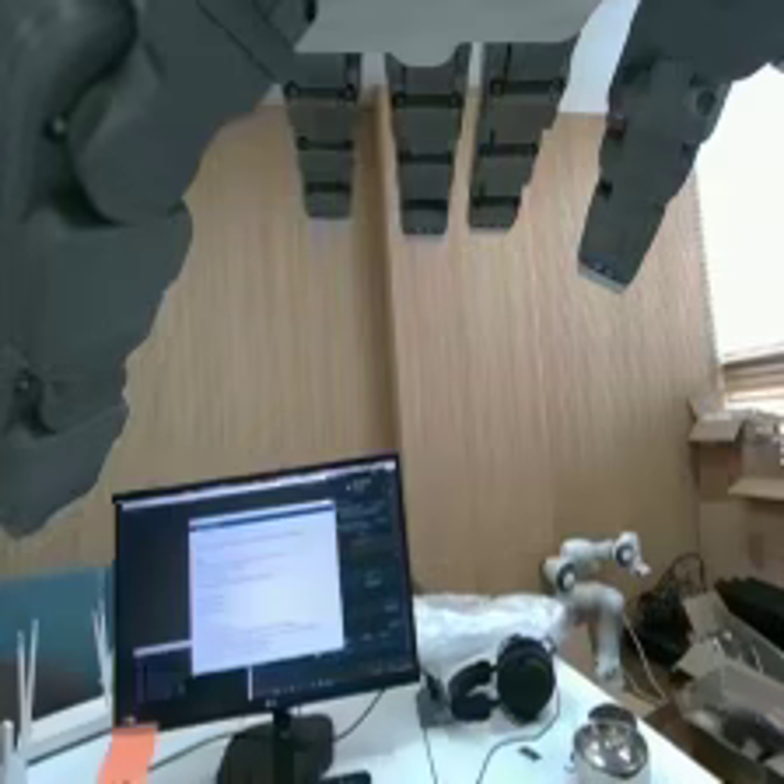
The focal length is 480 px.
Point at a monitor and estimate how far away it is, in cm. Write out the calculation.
Position in the image: (271, 586)
Opposite edges: (118, 616), (409, 572)
Apparent span = √((409 − 118)² + (616 − 572)²) = 294 px
Actual span ≈ 53.2 cm
Depth = focal length × actual span ÷ apparent span = 480 × 53.2 ÷ 294 = 86.9 cm
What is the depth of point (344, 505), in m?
0.931
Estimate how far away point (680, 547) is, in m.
3.024
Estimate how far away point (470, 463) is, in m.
2.665
